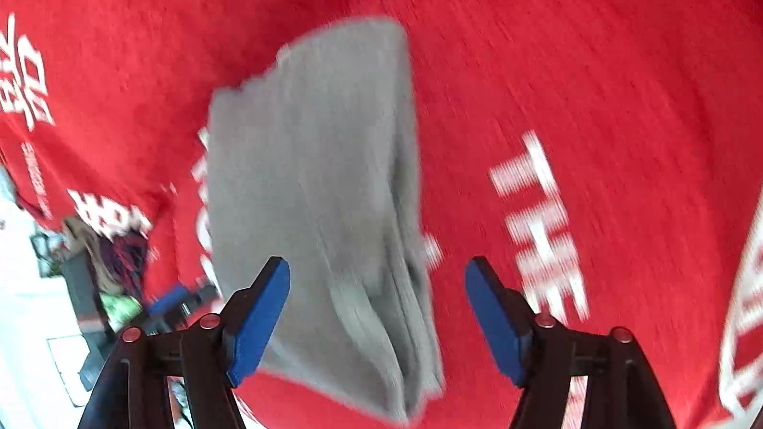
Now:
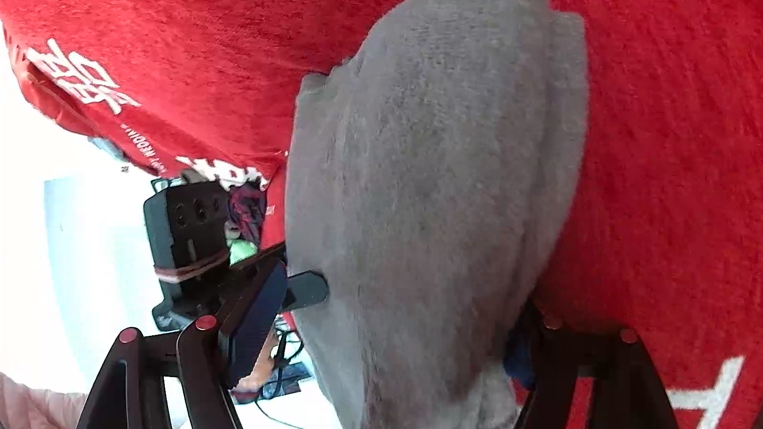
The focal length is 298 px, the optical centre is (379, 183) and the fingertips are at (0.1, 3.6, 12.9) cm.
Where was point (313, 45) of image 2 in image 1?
[233, 64]
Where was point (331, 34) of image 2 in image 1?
[247, 57]
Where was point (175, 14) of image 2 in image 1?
[148, 17]
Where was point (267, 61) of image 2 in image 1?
[198, 74]
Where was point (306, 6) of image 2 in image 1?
[242, 33]
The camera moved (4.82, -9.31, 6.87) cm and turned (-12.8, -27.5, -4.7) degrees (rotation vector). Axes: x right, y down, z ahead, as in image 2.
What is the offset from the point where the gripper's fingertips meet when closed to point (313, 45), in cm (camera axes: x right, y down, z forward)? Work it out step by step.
In image 1: (233, 64)
Lens distortion: too large to triangulate
Depth ≈ 22.2 cm
Right of the camera ≈ -5.4 cm
Down from the camera ≈ -11.4 cm
Offset = (right, down, depth) − fingertips = (-5.4, -11.4, 22.2) − (0.1, 3.6, 12.9) = (-5.5, -15.0, 9.3) cm
Between the fingers? no
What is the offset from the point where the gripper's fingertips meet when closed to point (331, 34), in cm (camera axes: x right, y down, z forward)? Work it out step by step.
In image 1: (247, 57)
Lens distortion: too large to triangulate
Depth ≈ 21.0 cm
Right of the camera ≈ -3.7 cm
Down from the camera ≈ -11.7 cm
Offset = (right, down, depth) − fingertips = (-3.7, -11.7, 21.0) − (0.1, 3.6, 12.9) = (-3.8, -15.3, 8.1) cm
Between the fingers? no
